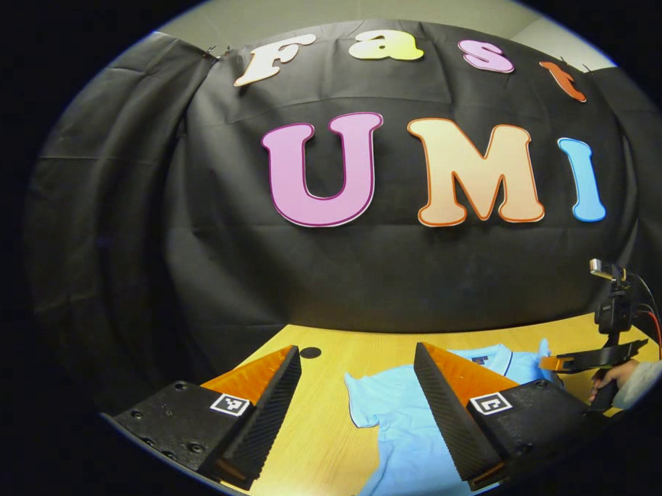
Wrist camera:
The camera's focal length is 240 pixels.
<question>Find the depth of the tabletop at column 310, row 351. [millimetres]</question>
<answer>I'd say 489mm.</answer>
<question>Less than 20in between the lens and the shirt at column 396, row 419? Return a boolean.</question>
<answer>true</answer>
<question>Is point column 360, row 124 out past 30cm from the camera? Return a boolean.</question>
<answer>true</answer>
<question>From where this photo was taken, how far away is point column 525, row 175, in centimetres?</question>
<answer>Somewhere near 38cm.</answer>
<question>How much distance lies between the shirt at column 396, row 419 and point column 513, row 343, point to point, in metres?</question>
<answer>0.37m or so.</answer>
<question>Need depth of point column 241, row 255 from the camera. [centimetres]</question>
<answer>59cm, roughly.</answer>
